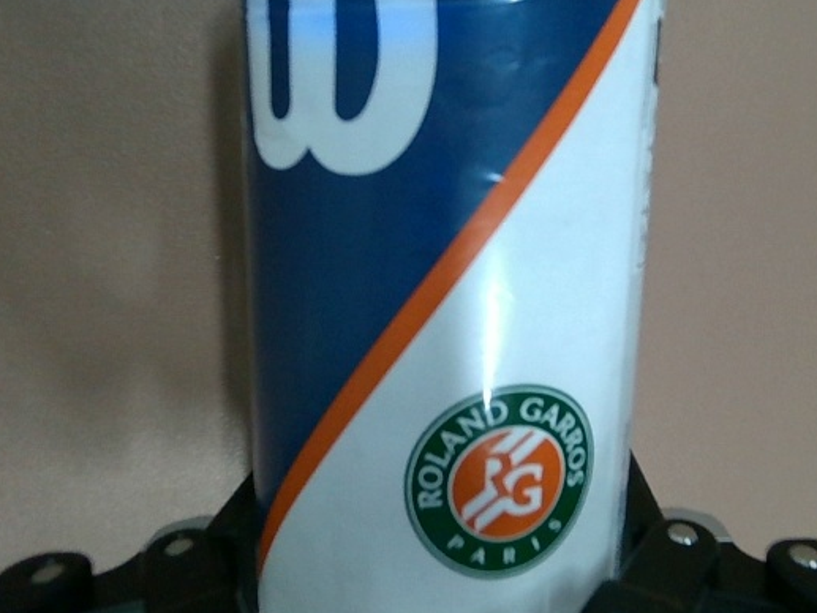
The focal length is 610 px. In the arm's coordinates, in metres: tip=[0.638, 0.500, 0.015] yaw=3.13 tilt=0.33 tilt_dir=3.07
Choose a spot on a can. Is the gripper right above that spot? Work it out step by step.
Can: pixel (449, 22)
Going straight down, the gripper lands at: (434, 447)
Gap right in the picture ≈ -0.017 m (measured in the arm's xy plane; from this camera angle, the point appears right of the landing spot)
Gap up in the picture ≈ 0.101 m
Picture right, in the arm's axes = (cos(yaw), sin(yaw)) = (cos(3.13), sin(3.13)) = (-1.000, 0.012)
Picture up, in the arm's axes = (-sin(yaw), cos(yaw)) = (-0.012, -1.000)
Move = gap right × picture right + gap up × picture up = -0.017 × (-1.000, 0.012) + 0.101 × (-0.012, -1.000) = (0.016, -0.101) m
Target = tip + move = (0.638, 0.500) + (0.016, -0.101) = (0.654, 0.399) m
Distance to move = √(0.016² + (-0.101)²) = 0.102 m
Lined up (within 0.02 m)? 0.102 ≥ 0.02, so no
